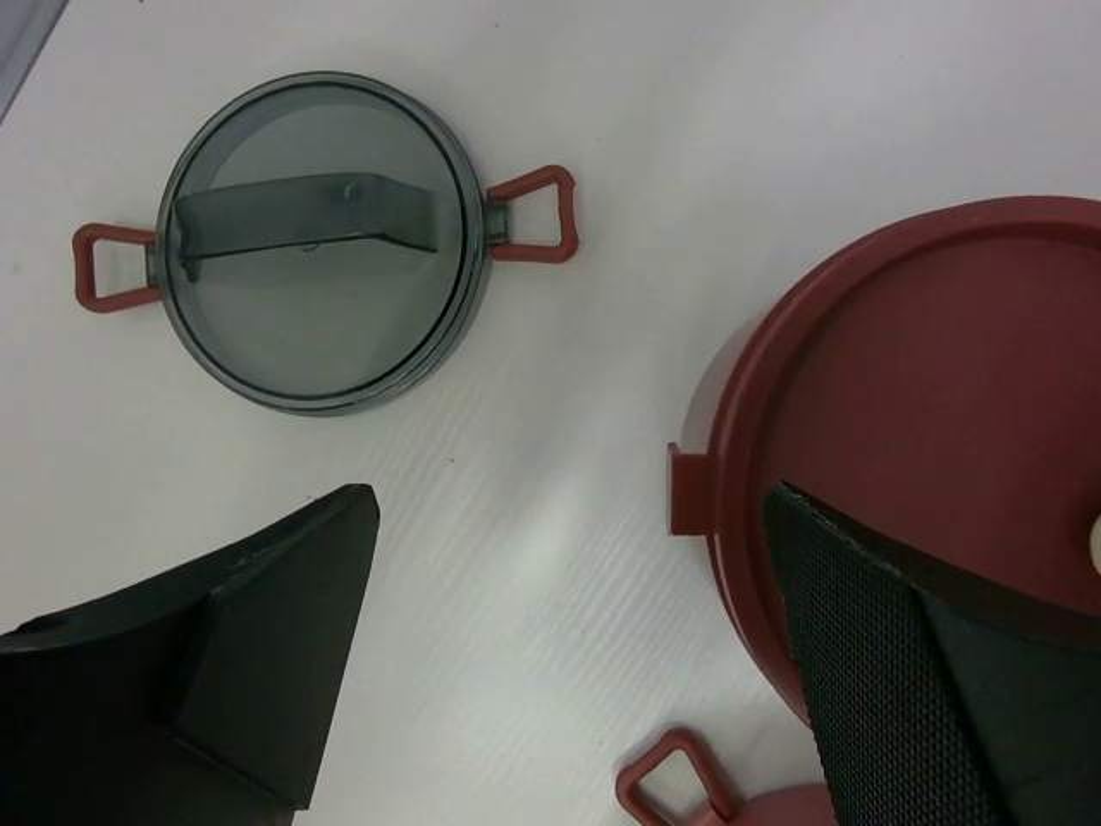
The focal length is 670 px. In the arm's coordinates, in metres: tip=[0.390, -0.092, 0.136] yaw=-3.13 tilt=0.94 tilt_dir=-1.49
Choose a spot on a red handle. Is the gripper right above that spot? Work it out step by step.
Red handle: at (525, 184)
Spot straight below the gripper: (593, 480)
Gap right in the picture ≈ -0.027 m
Gap up in the picture ≈ 0.118 m
Picture right, in the arm's axes = (cos(yaw), sin(yaw)) = (cos(-3.13), sin(-3.13)) = (-1.000, -0.012)
Picture up, in the arm's axes = (-sin(yaw), cos(yaw)) = (0.012, -1.000)
Move = gap right * picture right + gap up * picture up = -0.027 * (-1.000, -0.012) + 0.118 * (0.012, -1.000) = (0.028, -0.118) m
New position = tip + move = (0.390, -0.092) + (0.028, -0.118) = (0.418, -0.210) m
Distance to move = sqrt(0.028^2 + (-0.118)^2) = 0.121 m
Lined up (within 0.02 m)? 0.121 >= 0.02, so no
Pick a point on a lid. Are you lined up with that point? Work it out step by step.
Lid: at (322, 228)
Spot straight below the gripper: (593, 480)
Gap right in the picture ≈ -0.095 m
Gap up in the picture ≈ 0.092 m
Picture right, in the arm's axes = (cos(yaw), sin(yaw)) = (cos(-3.13), sin(-3.13)) = (-1.000, -0.012)
Picture up, in the arm's axes = (-sin(yaw), cos(yaw)) = (0.012, -1.000)
Move = gap right * picture right + gap up * picture up = -0.095 * (-1.000, -0.012) + 0.092 * (0.012, -1.000) = (0.096, -0.091) m
New position = tip + move = (0.390, -0.092) + (0.096, -0.091) = (0.486, -0.183) m
Distance to move = sqrt(0.096^2 + (-0.091)^2) = 0.132 m
Lined up (within 0.02 m)? 0.132 >= 0.02, so no
